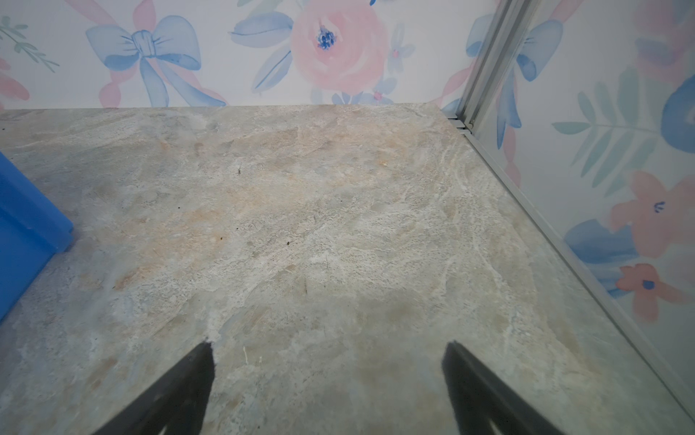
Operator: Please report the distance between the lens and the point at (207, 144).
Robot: 12.6 in.
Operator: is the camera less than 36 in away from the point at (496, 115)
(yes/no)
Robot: Yes.
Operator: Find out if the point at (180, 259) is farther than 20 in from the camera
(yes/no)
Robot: No.
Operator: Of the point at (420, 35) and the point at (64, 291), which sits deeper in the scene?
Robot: The point at (420, 35).
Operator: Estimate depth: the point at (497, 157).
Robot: 15.6 in.
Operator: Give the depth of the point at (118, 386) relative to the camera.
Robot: 6.0 in.
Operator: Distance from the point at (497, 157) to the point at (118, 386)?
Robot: 20.1 in.
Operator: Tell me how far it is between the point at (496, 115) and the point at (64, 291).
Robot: 22.0 in.
